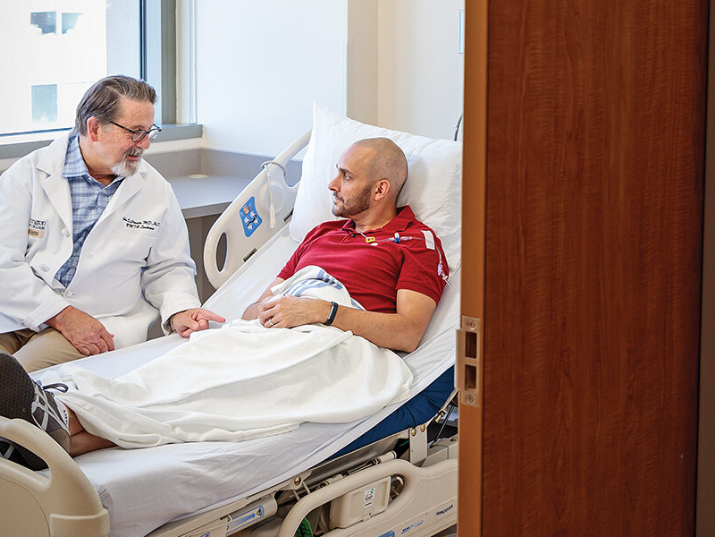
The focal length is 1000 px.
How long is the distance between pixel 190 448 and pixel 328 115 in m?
1.46

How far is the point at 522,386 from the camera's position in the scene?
50.8 inches

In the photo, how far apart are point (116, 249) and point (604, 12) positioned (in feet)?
6.13

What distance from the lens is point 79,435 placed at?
2046 mm

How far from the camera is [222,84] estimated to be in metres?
4.10

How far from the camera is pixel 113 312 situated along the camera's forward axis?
2.90m

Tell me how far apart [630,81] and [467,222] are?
0.36 m

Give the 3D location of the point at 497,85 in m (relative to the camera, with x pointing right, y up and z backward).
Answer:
(0.16, 0.21, -1.17)

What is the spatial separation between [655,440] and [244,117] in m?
2.78

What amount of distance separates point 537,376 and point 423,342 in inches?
52.1

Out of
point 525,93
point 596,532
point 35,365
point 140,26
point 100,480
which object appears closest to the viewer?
point 525,93

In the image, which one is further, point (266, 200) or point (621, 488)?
point (266, 200)

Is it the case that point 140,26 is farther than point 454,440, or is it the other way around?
point 140,26

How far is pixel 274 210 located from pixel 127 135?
602 millimetres

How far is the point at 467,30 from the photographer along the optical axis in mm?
1178

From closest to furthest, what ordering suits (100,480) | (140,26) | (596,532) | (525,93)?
(525,93) < (596,532) < (100,480) < (140,26)

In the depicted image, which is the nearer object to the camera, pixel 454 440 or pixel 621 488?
pixel 621 488

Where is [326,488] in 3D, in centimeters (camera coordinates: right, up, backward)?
(-7, -49, -224)

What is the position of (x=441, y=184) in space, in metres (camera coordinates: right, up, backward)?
(0.24, 0.24, -2.92)

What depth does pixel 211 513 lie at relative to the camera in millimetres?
2020

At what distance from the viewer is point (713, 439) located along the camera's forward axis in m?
1.66

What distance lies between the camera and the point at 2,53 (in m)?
3.53

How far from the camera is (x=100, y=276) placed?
2841 mm
